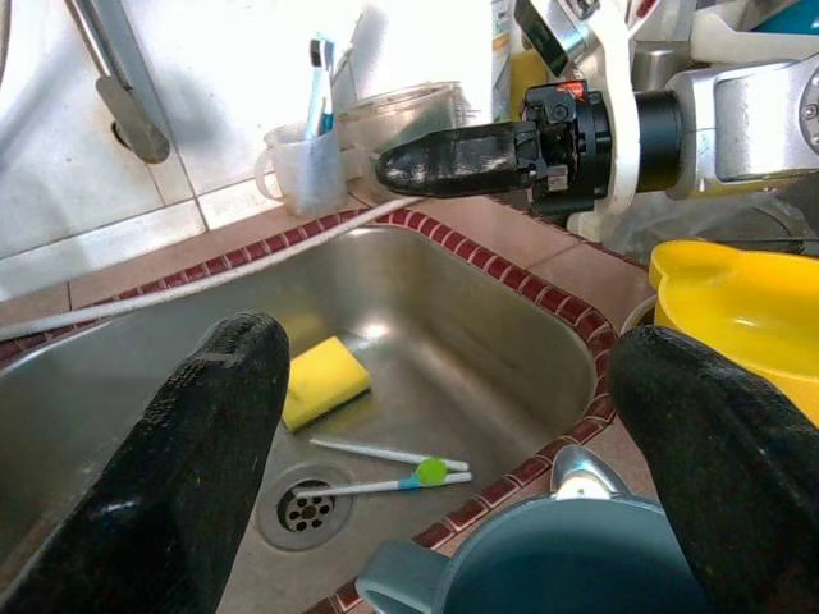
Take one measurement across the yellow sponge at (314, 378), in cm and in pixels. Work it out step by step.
Actual span ≈ 6.7 cm
Edge pixels: (300, 354), (332, 408)
Span in the image = √((332 - 300)² + (408 - 354)²) = 63 px
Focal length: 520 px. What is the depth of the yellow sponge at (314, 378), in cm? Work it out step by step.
Distance = focal length · actual span / span in the image = 520 · 6.7 / 63 = 55.3 cm
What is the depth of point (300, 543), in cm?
41.3
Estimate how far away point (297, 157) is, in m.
0.481
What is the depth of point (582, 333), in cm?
34.9
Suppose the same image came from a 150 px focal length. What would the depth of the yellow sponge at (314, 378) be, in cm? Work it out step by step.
Distance = focal length · actual span / span in the image = 150 · 6.7 / 63 = 16.0 cm
